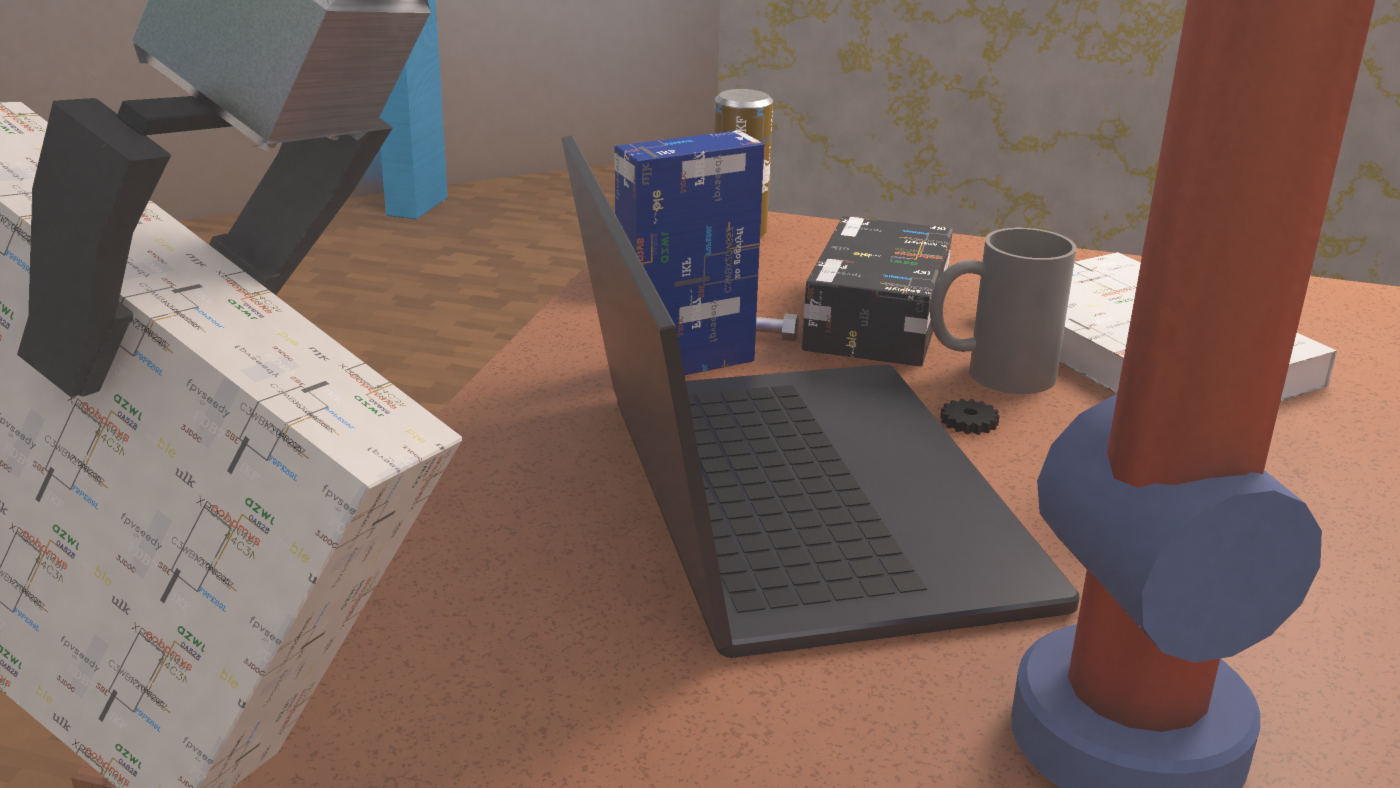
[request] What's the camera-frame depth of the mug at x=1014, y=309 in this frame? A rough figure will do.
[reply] 102 centimeters
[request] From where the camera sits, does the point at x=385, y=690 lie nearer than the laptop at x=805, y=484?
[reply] yes
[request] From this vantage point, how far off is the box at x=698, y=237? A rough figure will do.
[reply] 102 centimeters
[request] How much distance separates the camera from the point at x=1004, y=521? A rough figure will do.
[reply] 87 centimeters
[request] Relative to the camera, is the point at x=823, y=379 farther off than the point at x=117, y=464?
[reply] yes
